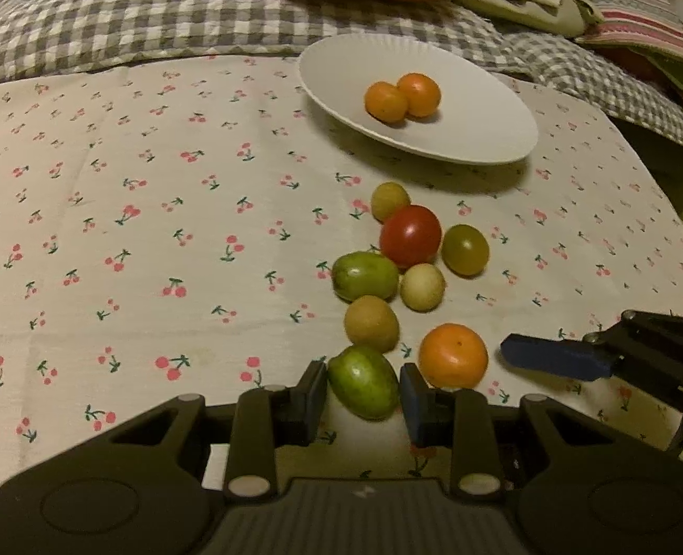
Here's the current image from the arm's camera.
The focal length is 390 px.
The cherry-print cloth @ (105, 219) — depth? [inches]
It's about 8.6 in away.
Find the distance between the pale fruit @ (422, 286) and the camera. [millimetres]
Approximately 210 mm.
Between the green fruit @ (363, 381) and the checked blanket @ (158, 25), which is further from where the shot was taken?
The checked blanket is deeper.
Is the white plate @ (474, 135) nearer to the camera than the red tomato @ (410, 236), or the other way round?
The red tomato, by the look of it.
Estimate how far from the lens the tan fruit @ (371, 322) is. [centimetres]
It's roughly 18.7 cm from the lens.
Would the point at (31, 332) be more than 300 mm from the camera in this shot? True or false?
false
